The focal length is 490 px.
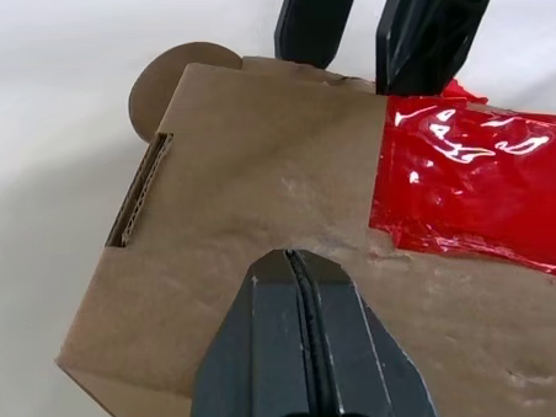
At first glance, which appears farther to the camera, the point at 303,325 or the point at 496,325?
the point at 496,325

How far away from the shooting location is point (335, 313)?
0.230 feet

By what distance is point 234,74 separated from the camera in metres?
0.13

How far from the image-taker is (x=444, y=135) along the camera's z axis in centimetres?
12.5

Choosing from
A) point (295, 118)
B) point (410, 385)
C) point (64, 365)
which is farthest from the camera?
point (295, 118)

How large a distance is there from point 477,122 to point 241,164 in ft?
0.20

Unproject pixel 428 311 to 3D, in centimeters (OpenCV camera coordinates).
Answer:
(3.0, 2.1, 9.8)

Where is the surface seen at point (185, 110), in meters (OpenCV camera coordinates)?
(-0.024, -0.026, 0.127)

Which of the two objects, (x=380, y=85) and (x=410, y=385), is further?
(x=380, y=85)

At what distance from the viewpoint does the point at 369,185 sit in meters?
0.12

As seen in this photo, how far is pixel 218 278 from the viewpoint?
100 mm

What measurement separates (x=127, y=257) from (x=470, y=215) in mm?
77

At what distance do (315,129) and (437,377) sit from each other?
65 mm

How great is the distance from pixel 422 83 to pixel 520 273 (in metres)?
0.07

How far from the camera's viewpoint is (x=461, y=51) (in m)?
0.15

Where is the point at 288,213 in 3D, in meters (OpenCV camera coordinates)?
(0.002, 0.001, 0.110)

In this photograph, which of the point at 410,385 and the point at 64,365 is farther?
the point at 64,365

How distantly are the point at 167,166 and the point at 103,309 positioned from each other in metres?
0.04

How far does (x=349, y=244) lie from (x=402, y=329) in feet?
0.07

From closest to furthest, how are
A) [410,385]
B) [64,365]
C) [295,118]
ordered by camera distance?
[410,385] → [64,365] → [295,118]

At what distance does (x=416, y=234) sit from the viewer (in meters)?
0.11

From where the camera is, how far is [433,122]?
5.00 inches

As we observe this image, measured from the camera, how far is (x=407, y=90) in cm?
14.9
